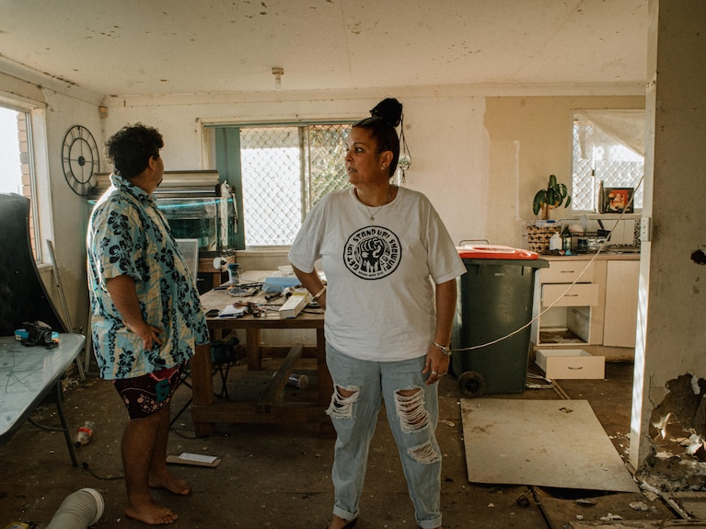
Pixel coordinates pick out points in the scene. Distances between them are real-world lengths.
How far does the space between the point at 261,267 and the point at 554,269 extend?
2881mm

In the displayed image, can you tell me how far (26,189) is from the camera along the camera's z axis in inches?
161

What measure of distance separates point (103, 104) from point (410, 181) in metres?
3.31

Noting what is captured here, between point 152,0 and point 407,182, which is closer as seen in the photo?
point 152,0

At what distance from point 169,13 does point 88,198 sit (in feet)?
8.17

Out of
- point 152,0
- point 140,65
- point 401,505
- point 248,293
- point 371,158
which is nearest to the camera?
point 371,158

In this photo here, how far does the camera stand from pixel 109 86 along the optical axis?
174 inches

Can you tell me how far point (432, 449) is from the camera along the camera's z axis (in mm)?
1777

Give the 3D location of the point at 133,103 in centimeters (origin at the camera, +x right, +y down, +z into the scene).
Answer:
(-231, -169, 486)

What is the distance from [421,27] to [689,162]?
1.83m

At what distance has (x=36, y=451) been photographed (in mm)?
2780

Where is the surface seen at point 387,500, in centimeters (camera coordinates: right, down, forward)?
(17, 115, 226)

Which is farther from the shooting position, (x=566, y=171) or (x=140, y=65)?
(x=566, y=171)

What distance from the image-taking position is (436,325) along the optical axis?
1764mm

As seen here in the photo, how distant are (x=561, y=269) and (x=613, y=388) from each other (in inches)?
43.0

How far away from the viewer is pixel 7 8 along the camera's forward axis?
2716 millimetres

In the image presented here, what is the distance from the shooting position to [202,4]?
2.73m

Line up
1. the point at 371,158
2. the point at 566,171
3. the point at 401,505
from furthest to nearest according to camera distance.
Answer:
1. the point at 566,171
2. the point at 401,505
3. the point at 371,158

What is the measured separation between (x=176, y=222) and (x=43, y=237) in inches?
44.4

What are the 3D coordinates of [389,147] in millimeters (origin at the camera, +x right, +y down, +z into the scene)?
(136, -432, 1718)

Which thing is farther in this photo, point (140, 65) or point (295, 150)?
point (295, 150)

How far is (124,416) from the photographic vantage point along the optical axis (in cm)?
329

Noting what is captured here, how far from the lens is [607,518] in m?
2.11
